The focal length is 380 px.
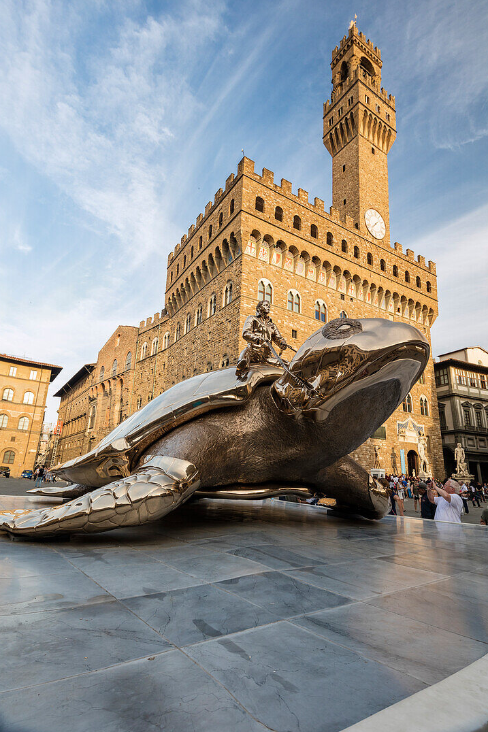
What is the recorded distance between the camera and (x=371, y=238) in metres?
28.1

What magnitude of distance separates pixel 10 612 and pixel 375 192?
33092 millimetres

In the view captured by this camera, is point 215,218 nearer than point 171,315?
Yes

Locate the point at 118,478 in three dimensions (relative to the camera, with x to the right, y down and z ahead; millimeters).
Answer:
(-1217, 1088, 3684)

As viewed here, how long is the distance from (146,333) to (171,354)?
6391mm

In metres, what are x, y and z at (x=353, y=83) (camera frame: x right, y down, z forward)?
(8.51, -21.98, 29.60)

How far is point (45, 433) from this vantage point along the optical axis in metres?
72.9

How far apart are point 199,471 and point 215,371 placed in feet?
4.04

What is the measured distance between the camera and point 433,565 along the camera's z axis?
7.00 ft

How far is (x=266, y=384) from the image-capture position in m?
3.20

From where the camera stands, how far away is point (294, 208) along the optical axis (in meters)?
23.6

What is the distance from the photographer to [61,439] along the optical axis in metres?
54.3

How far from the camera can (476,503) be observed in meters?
21.5

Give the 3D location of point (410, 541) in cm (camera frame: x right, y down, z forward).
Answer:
(128, 135, 292)

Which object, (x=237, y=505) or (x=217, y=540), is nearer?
(x=217, y=540)

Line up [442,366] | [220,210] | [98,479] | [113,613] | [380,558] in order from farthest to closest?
[442,366]
[220,210]
[98,479]
[380,558]
[113,613]

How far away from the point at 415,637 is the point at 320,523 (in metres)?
2.58

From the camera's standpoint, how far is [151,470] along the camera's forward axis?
8.08 ft

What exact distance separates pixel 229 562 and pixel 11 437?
39781 mm

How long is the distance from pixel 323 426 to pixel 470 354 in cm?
4494

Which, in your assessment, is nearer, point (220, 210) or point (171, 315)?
point (220, 210)

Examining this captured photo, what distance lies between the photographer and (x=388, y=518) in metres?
4.41

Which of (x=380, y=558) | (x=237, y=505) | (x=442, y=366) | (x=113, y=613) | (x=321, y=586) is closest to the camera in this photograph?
(x=113, y=613)
